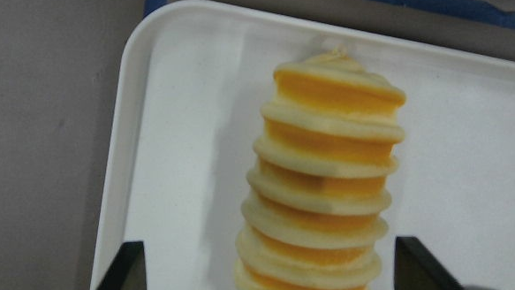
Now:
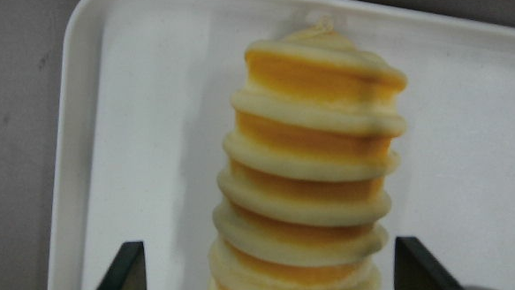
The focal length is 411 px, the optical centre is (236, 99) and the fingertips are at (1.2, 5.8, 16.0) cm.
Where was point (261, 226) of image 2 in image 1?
[286, 215]
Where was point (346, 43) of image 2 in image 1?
[357, 66]
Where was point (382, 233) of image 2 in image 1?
[383, 224]
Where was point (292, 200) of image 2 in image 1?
[313, 193]
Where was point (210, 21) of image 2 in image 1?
[243, 45]
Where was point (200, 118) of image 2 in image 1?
[230, 125]
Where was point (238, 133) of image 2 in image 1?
[267, 138]
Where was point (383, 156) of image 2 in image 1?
[386, 158]
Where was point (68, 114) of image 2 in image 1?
[120, 120]
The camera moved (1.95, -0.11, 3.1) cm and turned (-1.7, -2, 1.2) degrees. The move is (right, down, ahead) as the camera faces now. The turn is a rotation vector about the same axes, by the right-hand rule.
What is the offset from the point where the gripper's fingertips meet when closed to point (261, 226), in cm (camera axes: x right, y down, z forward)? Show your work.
In image 1: (286, 215)
Lens distortion: small
With the camera's turn undone = (286, 215) rotated by (1.7, 2, -1.2) degrees = (302, 201)
Shift in x = 302 − 261 = 41 px
Pixels from centre = 302 − 236 = 66 px
Depth = (focal length × move right − pixels from centre × move ahead) ÷ shift = (411 × 1.95 − 66 × 3.1) ÷ 41 = (801.45 − 204.6) ÷ 41 = 596.85 ÷ 41 = 14.6 cm
Right of the camera = (x − centre x) × depth ÷ focal length = (261 − 236) × 14.6 ÷ 411 = 0.9 cm
Down from the camera = (y − centre y) × depth ÷ focal length = (226 − 99) × 14.6 ÷ 411 = 4.5 cm
Offset = (right, down, depth) − fingertips = (0.9, 4.5, 14.6) − (1.2, 5.8, 16.0) = (-0.3, -1.3, -1.4) cm
Would closing now pinch that exact spot? maybe
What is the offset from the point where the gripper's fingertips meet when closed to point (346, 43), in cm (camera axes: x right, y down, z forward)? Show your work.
In image 1: (357, 66)
Lens distortion: small
With the camera's turn undone = (357, 66) rotated by (1.7, 2, -1.2) degrees = (372, 51)
Shift in x = 372 − 346 = 26 px
Pixels from centre = 372 − 236 = 136 px
Depth = (focal length × move right − pixels from centre × move ahead) ÷ shift = (411 × 1.95 − 136 × 3.1) ÷ 26 = (801.45 − 421.6) ÷ 26 = 379.85 ÷ 26 = 14.6 cm
Right of the camera = (x − centre x) × depth ÷ focal length = (346 − 236) × 14.6 ÷ 411 = 3.9 cm
Down from the camera = (y − centre y) × depth ÷ focal length = (43 − 99) × 14.6 ÷ 411 = -2.0 cm
Offset = (right, down, depth) − fingertips = (3.9, -2.0, 14.6) − (1.2, 5.8, 16.0) = (2.7, -7.8, -1.4) cm
Would closing now pinch that exact spot? no
